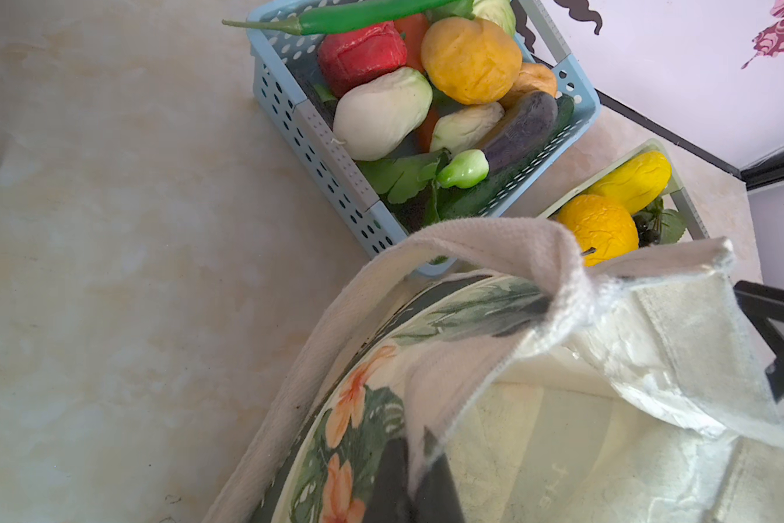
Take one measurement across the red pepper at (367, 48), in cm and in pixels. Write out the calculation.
True size ≈ 7.1 cm
Edges: (322, 71), (399, 33)
Size in pixels = √((399 - 322)² + (71 - 33)²) = 86 px
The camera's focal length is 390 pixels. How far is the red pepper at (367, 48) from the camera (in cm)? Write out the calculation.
Distance from the camera = focal length × true size / size in pixels = 390 × 7.1 / 86 = 32.2 cm
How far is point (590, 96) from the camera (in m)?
0.411
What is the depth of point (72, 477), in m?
0.229
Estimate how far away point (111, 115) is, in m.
0.279
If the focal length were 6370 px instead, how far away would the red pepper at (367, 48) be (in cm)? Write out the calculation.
Distance from the camera = focal length × true size / size in pixels = 6370 × 7.1 / 86 = 525.9 cm
